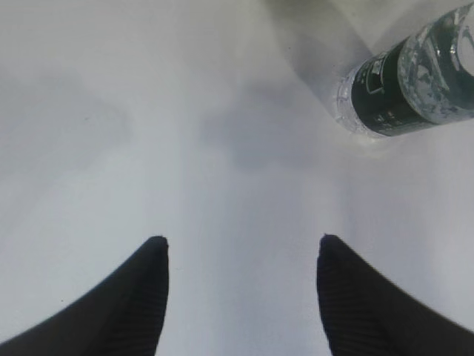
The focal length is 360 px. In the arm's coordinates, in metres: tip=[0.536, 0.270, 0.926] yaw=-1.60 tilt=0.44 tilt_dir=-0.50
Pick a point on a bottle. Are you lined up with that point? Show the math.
Bottle: at (415, 87)
Spot straight below the gripper: (199, 216)
Gap right in the picture ≈ 0.102 m
Gap up in the picture ≈ 0.075 m
Picture right, in the arm's axes = (cos(yaw), sin(yaw)) = (cos(-1.60), sin(-1.60)) = (-0.029, -1.000)
Picture up, in the arm's axes = (-sin(yaw), cos(yaw)) = (1.000, -0.029)
Move = gap right × picture right + gap up × picture up = 0.102 × (-0.029, -1.000) + 0.075 × (1.000, -0.029) = (0.072, -0.104) m
Target = tip + move = (0.536, 0.270) + (0.072, -0.104) = (0.608, 0.166) m
Length of the move = √(0.072² + (-0.104)²) = 0.126 m
Lined up (within 0.02 m)? 0.126 ≥ 0.02, so no
